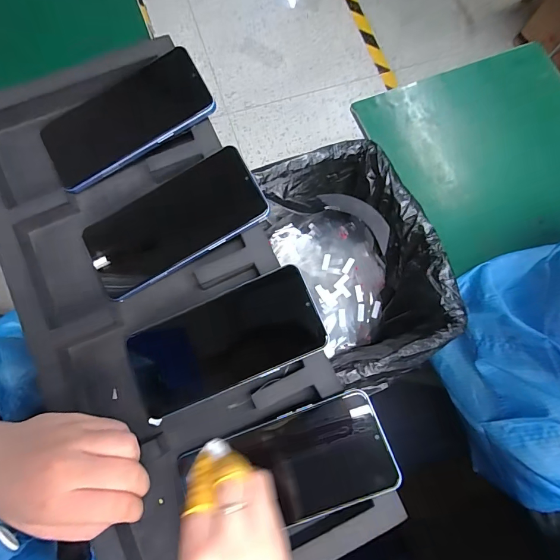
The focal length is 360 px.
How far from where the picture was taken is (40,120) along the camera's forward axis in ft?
1.18

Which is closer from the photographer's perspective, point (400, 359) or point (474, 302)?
point (400, 359)

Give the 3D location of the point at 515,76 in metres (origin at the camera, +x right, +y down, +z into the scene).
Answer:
(0.433, -0.374, 0.666)

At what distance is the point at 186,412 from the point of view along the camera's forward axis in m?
0.31

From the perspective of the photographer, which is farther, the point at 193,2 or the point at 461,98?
the point at 193,2

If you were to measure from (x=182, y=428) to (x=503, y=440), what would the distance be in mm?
439

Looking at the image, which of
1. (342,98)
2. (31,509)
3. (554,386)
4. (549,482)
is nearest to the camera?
(31,509)

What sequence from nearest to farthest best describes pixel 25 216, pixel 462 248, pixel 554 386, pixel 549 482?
pixel 25 216 → pixel 554 386 → pixel 549 482 → pixel 462 248

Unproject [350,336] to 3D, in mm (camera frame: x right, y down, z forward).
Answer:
(126, 101, 649)

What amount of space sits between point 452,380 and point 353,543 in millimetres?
361

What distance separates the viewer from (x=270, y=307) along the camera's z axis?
0.34 m

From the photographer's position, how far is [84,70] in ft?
1.15

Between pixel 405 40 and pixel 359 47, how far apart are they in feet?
0.59

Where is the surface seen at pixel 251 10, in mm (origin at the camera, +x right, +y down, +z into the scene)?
(-101, -962, 1296)

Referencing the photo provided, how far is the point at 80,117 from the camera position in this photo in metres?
0.36

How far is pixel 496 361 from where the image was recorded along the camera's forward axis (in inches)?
18.46

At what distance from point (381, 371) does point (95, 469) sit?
0.33 m

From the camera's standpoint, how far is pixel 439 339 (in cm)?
47.1

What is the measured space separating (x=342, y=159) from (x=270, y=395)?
370mm

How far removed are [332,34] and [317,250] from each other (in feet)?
3.32

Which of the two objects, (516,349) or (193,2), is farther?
(193,2)

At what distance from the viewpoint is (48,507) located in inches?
9.01

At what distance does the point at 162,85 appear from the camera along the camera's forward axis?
0.34m
